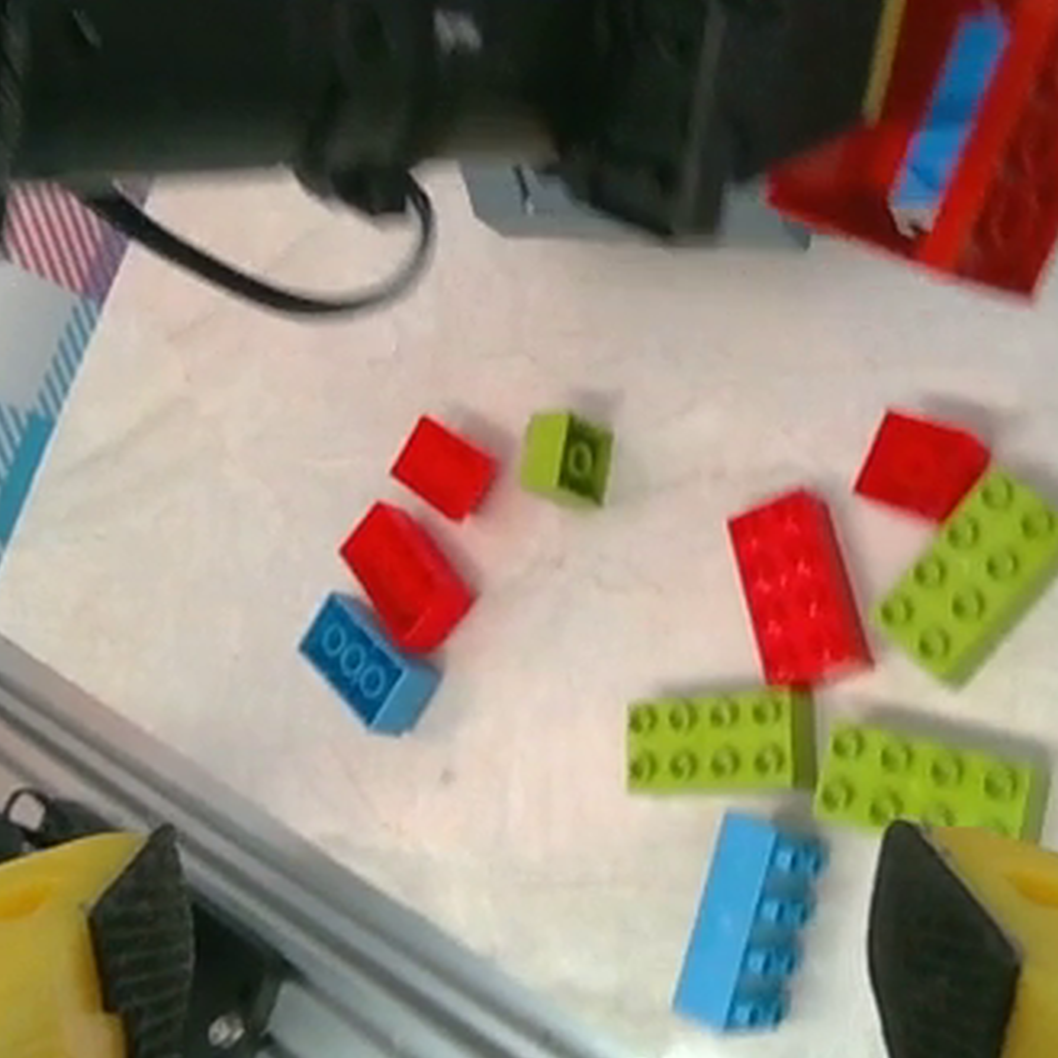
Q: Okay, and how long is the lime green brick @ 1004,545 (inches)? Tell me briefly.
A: close to 2.4in
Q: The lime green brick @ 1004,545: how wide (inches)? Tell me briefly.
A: 1.3in
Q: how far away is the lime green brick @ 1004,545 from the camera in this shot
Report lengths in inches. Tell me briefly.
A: Approximately 15.1in.
